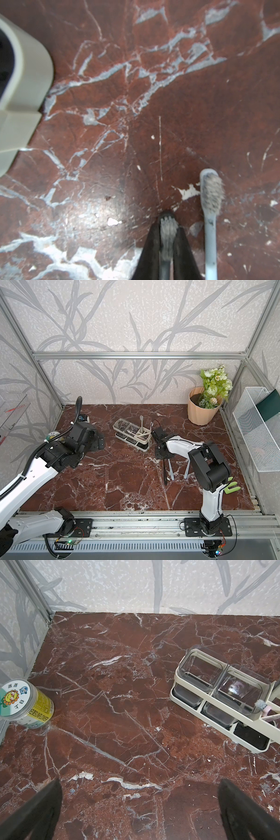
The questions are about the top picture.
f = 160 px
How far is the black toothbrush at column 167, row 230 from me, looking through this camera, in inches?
About 3.3 inches.
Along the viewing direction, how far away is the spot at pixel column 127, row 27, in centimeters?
Around 8.5 centimeters.
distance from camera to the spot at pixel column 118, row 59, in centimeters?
Roughly 8.8 centimeters from the viewpoint.
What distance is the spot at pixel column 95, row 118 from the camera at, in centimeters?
Around 9.4 centimeters.
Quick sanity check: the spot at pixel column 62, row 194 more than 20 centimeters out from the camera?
no
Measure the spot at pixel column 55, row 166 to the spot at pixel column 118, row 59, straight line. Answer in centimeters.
approx 6.8 centimeters
